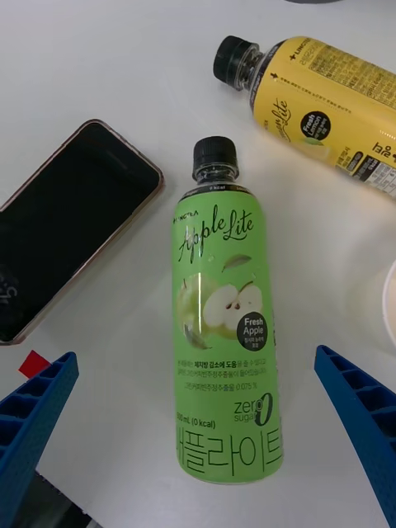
Give me the longest visible dimension of the bottle located at <223, 330>. -> 204 mm
The bottle located at <223, 330>: how wide? -> 59 mm
What's the depth of the bottle located at <223, 330> in this frame? -> 176 mm
